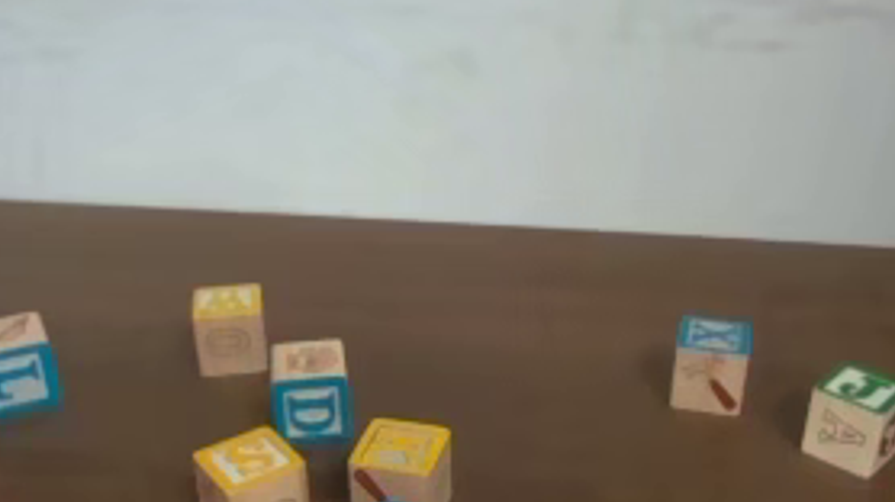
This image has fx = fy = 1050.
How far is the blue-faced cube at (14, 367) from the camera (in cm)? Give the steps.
Actual size ~ 4.0 cm
Endpoints: (5, 320), (23, 412)
Size in pixels = sqrt((23 - 5)**2 + (412 - 320)**2) = 94 px
Depth = focal length * actual size / size in pixels = 1050 * 4.0 / 94 = 44.7 cm
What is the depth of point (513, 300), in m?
0.549
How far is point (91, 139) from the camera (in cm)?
63.6
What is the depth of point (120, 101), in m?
0.622
